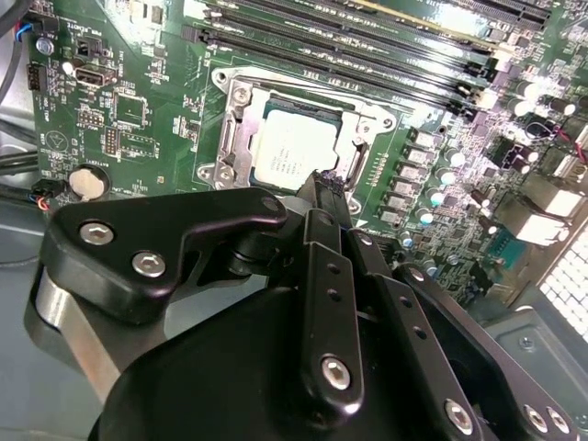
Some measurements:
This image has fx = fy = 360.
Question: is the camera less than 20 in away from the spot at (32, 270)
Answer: yes

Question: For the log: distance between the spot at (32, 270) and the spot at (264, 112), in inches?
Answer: 6.2 in

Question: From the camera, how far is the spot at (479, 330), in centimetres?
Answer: 10.1 cm

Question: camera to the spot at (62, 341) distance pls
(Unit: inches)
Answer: 2.9 in

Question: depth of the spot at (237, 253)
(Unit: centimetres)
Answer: 10.8 cm

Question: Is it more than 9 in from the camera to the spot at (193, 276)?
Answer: no

